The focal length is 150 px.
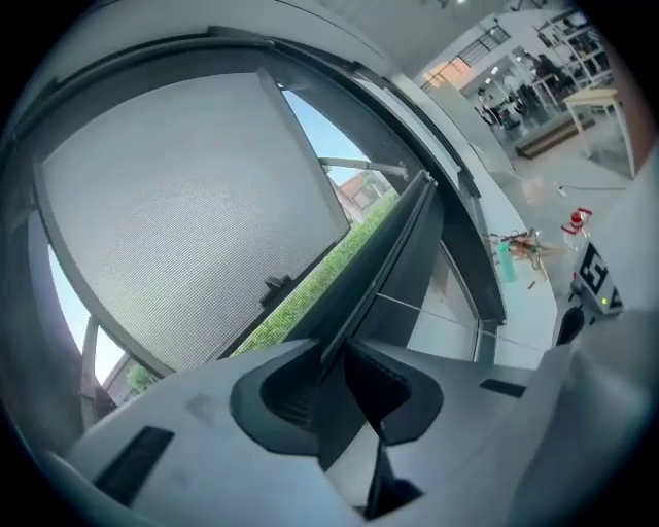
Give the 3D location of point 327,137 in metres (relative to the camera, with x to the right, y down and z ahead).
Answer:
(-0.019, -0.431, 0.448)

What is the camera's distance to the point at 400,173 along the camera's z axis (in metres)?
0.40

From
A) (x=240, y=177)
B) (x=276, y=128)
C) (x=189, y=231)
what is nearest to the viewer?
(x=189, y=231)

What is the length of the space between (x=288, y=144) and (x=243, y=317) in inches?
22.81

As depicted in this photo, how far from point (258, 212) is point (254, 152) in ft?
0.63

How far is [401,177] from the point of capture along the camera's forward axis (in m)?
0.41

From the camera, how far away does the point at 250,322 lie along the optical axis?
0.39 meters

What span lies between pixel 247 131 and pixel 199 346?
629 millimetres

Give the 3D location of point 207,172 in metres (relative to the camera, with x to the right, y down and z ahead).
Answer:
(-0.326, -0.235, 0.304)

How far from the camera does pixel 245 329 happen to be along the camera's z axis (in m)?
0.37

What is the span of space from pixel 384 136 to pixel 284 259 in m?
0.47

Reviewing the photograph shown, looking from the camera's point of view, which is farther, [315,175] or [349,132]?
[315,175]

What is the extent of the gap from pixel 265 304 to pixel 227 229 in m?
0.23

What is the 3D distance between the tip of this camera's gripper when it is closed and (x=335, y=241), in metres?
0.50

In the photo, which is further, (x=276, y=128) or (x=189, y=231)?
(x=276, y=128)

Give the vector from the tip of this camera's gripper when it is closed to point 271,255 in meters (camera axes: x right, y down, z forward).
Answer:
(-0.192, -0.074, 0.332)

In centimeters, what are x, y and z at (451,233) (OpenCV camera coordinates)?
(39.1, -9.8, 43.9)

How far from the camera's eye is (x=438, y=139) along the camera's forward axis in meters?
1.23

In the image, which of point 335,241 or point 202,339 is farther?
point 335,241

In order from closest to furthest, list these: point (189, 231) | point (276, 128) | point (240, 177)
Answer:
point (189, 231), point (240, 177), point (276, 128)

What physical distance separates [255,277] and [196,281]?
15.6 cm

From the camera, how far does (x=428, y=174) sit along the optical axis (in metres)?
0.34

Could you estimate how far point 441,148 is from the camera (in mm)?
1260

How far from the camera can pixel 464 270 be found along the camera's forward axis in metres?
0.48

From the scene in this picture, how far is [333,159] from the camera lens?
1.580 ft

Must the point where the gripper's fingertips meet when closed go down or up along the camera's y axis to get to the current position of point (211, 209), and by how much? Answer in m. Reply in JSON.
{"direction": "up", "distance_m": 0.189}

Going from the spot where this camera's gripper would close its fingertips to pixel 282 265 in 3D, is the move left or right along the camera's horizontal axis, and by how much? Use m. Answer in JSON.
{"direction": "left", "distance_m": 0.164}
